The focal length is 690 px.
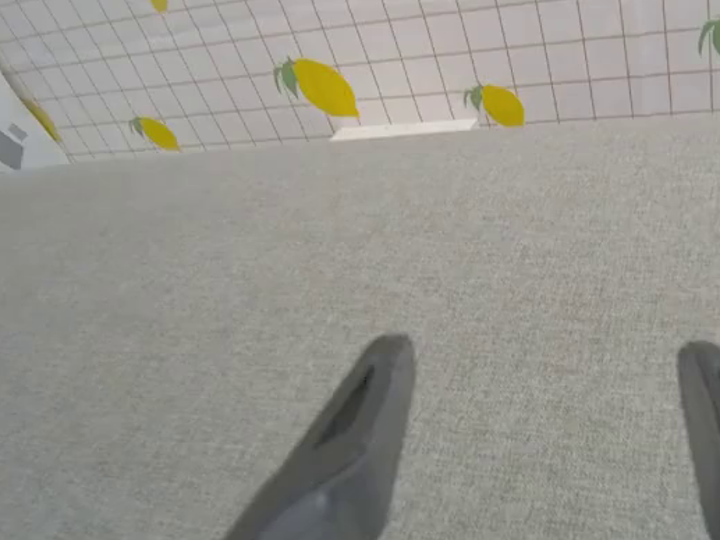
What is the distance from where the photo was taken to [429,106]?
951 mm

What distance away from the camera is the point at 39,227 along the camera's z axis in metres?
0.430

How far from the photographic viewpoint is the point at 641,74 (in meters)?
0.779

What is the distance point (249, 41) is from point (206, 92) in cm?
13.5

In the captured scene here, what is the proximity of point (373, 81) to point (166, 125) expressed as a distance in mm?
399

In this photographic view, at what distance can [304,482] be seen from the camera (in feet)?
0.267

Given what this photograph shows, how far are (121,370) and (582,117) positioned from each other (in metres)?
0.722

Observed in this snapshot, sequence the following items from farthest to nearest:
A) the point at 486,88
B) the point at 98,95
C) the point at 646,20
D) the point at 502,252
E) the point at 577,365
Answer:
the point at 98,95, the point at 486,88, the point at 646,20, the point at 502,252, the point at 577,365

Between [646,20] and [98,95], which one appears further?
[98,95]

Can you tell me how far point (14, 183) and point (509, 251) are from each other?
420 millimetres

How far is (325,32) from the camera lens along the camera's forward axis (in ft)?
3.129

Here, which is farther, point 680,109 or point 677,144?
point 680,109

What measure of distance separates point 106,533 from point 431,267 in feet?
0.434

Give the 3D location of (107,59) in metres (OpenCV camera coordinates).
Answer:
(-0.372, -0.320, 1.164)

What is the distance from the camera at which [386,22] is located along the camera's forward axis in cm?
90.3

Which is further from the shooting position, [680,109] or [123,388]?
[680,109]

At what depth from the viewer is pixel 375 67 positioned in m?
0.954

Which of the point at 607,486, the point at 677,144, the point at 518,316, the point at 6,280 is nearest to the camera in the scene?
the point at 607,486

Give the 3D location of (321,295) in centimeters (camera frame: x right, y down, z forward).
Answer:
(-1.3, 1.0, 26.8)

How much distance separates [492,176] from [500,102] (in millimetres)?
622

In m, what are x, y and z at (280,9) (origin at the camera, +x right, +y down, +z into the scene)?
(-0.099, -0.343, 0.963)

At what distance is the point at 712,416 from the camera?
8.2 cm

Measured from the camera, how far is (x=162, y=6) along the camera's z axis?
3.451ft
